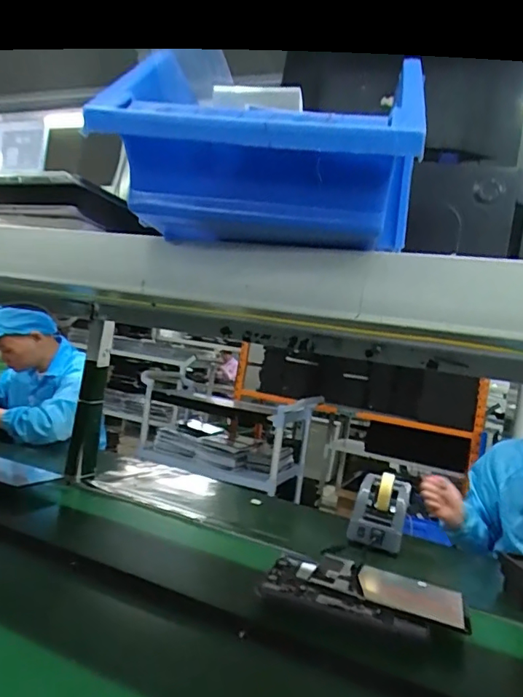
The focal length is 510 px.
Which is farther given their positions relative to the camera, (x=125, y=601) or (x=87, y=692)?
(x=125, y=601)

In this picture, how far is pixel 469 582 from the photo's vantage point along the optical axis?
1.163 metres

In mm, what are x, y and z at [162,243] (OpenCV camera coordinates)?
(-83, -89, 426)

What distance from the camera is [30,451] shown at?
1511 millimetres

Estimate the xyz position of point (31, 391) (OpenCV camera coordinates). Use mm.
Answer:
(-811, 150, 1783)

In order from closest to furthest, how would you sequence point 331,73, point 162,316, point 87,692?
point 87,692 < point 331,73 < point 162,316

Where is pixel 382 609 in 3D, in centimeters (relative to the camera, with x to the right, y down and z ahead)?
(18.4, 39.8, 77.0)

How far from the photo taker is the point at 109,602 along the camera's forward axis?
740 mm

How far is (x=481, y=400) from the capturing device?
2.523 metres

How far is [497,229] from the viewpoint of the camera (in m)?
0.583

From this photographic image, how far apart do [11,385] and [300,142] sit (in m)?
1.758

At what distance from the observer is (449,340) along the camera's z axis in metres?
0.346

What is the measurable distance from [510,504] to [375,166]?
1.251 m

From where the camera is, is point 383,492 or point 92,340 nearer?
point 383,492

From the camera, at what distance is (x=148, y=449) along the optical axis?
277.0cm

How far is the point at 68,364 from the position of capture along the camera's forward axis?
1.679m

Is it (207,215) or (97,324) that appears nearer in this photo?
(207,215)

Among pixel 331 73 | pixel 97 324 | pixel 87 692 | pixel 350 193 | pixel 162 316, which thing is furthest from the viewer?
pixel 97 324

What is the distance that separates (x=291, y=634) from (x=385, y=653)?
127 millimetres

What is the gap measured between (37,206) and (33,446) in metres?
1.195

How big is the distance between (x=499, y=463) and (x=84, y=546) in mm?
1043

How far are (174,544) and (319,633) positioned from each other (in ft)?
1.337

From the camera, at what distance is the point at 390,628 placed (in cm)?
72.3
